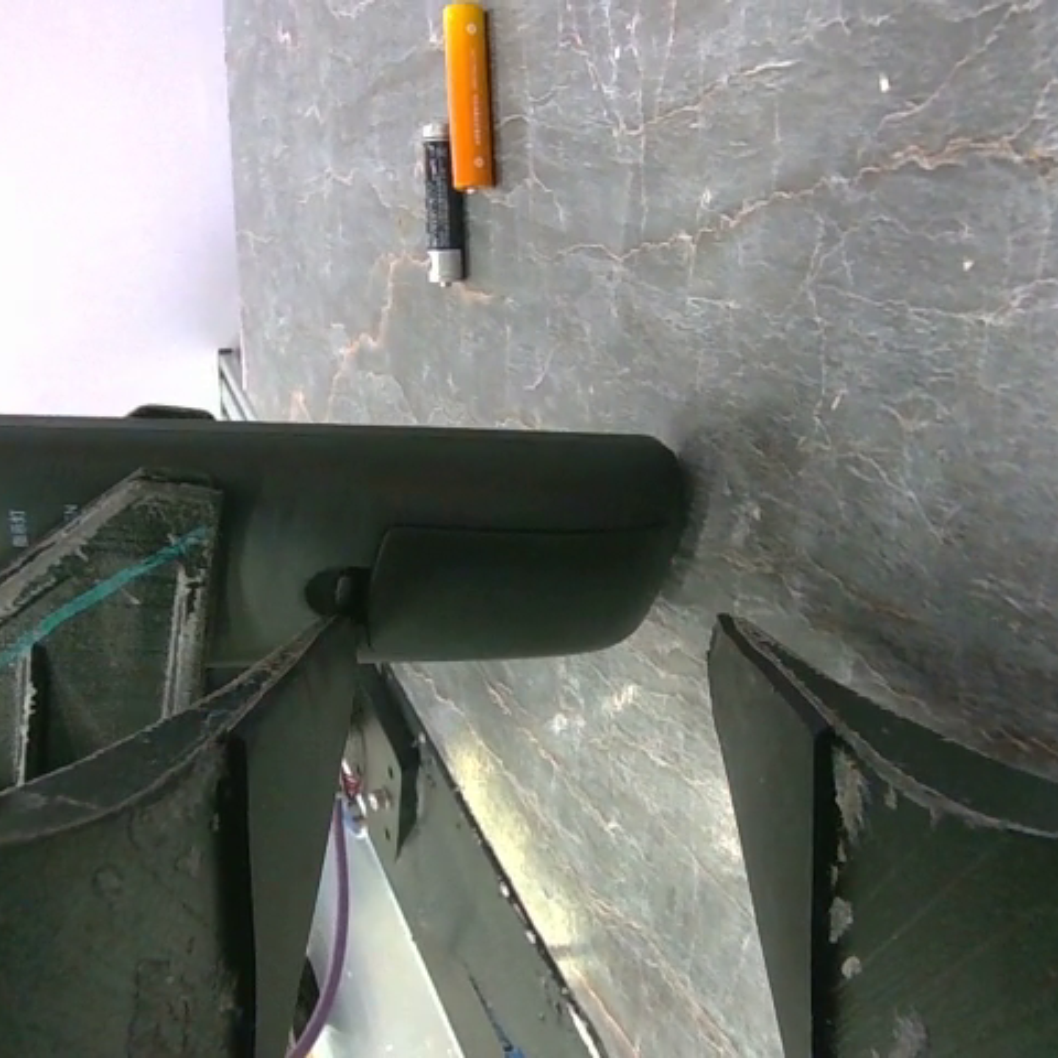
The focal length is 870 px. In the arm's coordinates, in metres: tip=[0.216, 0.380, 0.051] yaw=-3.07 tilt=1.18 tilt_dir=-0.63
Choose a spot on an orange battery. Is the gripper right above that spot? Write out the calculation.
Orange battery: pixel (468, 131)
Where the gripper would land: (608, 619)
Error right in the image: about -0.088 m
Error up in the image: about 0.100 m
Image right, in the arm's axes = (cos(yaw), sin(yaw)) = (cos(-3.07), sin(-3.07)) = (-0.997, -0.072)
Image up, in the arm's axes = (-sin(yaw), cos(yaw)) = (0.072, -0.997)
Move = error right * image right + error up * image up = -0.088 * (-0.997, -0.072) + 0.100 * (0.072, -0.997) = (0.095, -0.093) m
New position = tip + move = (0.216, 0.380) + (0.095, -0.093) = (0.311, 0.287) m
Distance to move = sqrt(0.095^2 + (-0.093)^2) = 0.133 m
Lined up (within 0.02 m)? 0.133 >= 0.02, so no
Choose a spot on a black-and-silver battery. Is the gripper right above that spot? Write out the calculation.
Black-and-silver battery: pixel (444, 199)
Where the gripper would land: (608, 619)
Error right in the image: about -0.109 m
Error up in the image: about 0.085 m
Image right, in the arm's axes = (cos(yaw), sin(yaw)) = (cos(-3.07), sin(-3.07)) = (-0.997, -0.072)
Image up, in the arm's axes = (-sin(yaw), cos(yaw)) = (0.072, -0.997)
Move = error right * image right + error up * image up = -0.109 * (-0.997, -0.072) + 0.085 * (0.072, -0.997) = (0.115, -0.077) m
New position = tip + move = (0.216, 0.380) + (0.115, -0.077) = (0.331, 0.303) m
Distance to move = sqrt(0.115^2 + (-0.077)^2) = 0.138 m
Lined up (within 0.02 m)? 0.138 >= 0.02, so no
